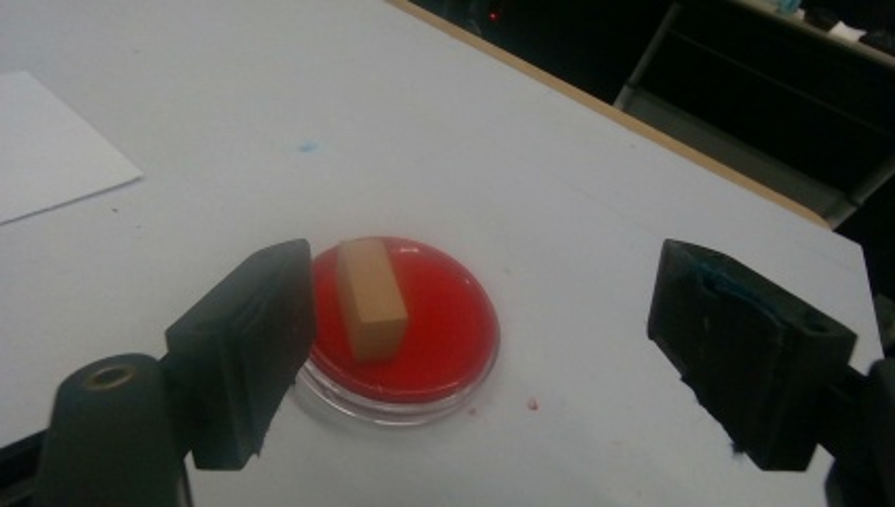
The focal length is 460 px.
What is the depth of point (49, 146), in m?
0.20
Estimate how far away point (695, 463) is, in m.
0.18
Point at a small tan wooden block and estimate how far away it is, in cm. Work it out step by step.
Position in the image: (370, 301)
Edge pixels: (352, 242), (387, 357)
Size in pixels = sqrt((387 - 352)^2 + (357 - 242)^2) = 120 px
Physical size: about 4.0 cm
Distance = focal length * physical size / size in pixels = 460 * 4.0 / 120 = 15.3 cm
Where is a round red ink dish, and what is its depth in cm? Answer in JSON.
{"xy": [402, 391], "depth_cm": 14.6}
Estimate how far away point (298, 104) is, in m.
0.29
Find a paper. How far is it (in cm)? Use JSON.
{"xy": [64, 163], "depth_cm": 19.7}
